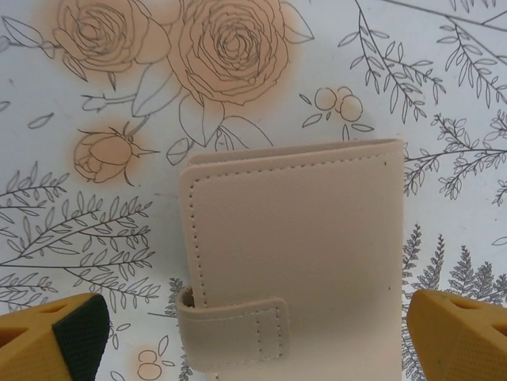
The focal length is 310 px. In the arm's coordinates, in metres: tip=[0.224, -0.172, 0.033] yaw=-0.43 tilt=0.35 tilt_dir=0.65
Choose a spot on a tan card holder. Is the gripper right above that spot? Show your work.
Tan card holder: at (295, 228)
Spot straight below the gripper: (256, 307)
Error right in the picture ≈ 0.011 m
Error up in the picture ≈ 0.024 m
Picture right, in the arm's axes = (cos(yaw), sin(yaw)) = (cos(-0.43), sin(-0.43)) = (0.909, -0.417)
Picture up, in the arm's axes = (-sin(yaw), cos(yaw)) = (0.417, 0.909)
Move = error right × picture right + error up × picture up = 0.011 × (0.909, -0.417) + 0.024 × (0.417, 0.909) = (0.020, 0.017) m
Goal = tip + move = (0.224, -0.172) + (0.020, 0.017) = (0.244, -0.155) m
Distance to move = √(0.020² + 0.017²) = 0.026 m
Lined up (within 0.02 m)? 0.026 ≥ 0.02, so no
